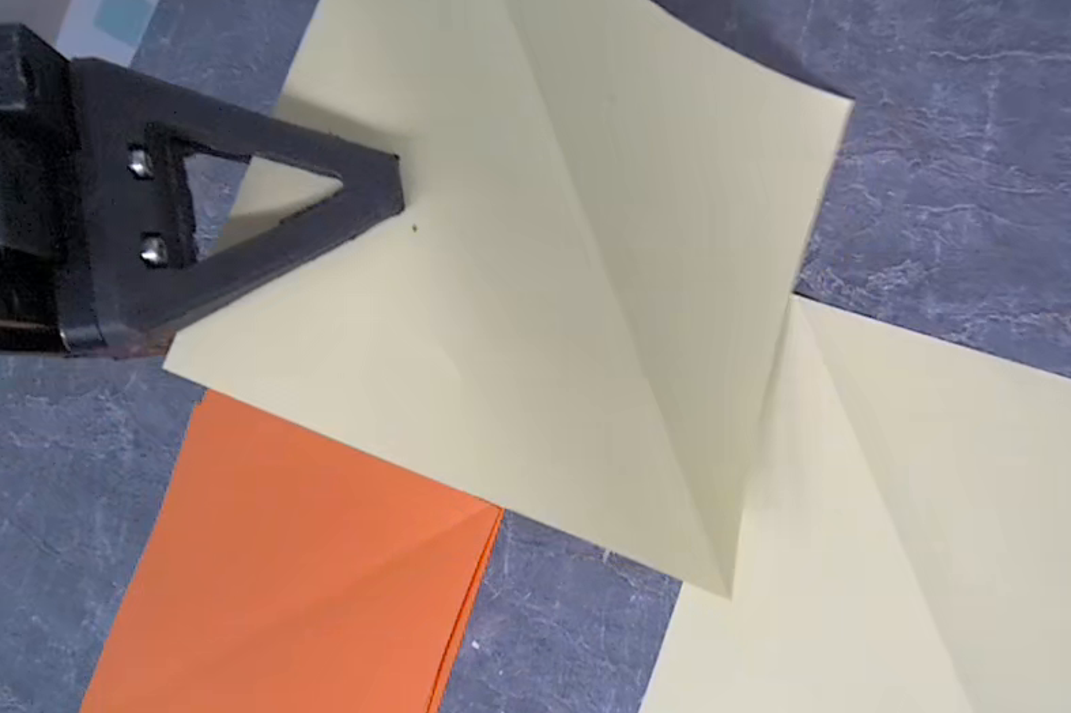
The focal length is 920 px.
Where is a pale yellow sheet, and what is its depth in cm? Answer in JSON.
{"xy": [532, 339], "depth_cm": 27.1}
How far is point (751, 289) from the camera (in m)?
0.342
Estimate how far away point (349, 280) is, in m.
0.252
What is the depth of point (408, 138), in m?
0.257
